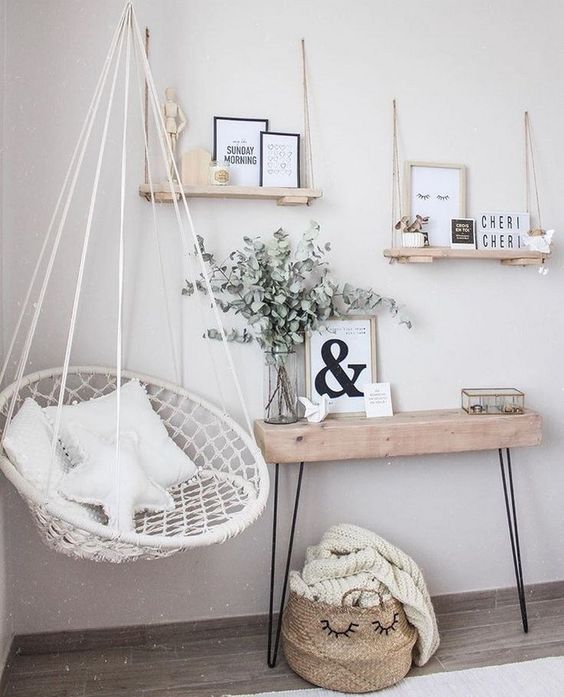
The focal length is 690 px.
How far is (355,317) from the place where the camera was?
2514 mm

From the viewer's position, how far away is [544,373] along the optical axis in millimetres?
2725

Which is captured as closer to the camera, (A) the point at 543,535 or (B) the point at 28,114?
(B) the point at 28,114

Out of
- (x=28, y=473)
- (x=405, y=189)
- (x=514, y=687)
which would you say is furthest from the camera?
(x=405, y=189)

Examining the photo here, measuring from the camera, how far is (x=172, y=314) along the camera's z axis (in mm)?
2389

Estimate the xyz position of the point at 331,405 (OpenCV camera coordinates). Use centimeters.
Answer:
(18, 20, 246)

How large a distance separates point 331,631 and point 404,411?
0.85 meters

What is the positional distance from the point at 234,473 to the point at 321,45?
60.9 inches

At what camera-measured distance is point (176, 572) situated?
7.98 feet

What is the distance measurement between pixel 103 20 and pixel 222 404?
135 centimetres

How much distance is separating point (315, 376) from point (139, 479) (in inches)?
31.6

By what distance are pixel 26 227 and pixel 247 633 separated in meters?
1.61

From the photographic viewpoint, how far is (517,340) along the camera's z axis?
2.70 meters

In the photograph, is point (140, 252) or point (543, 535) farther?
point (543, 535)

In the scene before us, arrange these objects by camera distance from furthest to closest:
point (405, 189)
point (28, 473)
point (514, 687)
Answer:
point (405, 189), point (514, 687), point (28, 473)

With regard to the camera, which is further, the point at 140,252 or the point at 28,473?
the point at 140,252

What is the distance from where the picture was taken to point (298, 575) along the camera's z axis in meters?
2.28

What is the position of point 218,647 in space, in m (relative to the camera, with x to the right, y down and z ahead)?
(-0.22, 1.04, 2.38)

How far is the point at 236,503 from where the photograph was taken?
6.62 feet

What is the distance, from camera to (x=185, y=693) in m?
2.13

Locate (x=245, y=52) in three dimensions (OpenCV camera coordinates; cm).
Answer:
(-13, -103, 239)

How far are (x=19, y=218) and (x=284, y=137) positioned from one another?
0.93 m

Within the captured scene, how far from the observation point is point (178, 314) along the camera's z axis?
7.85 ft
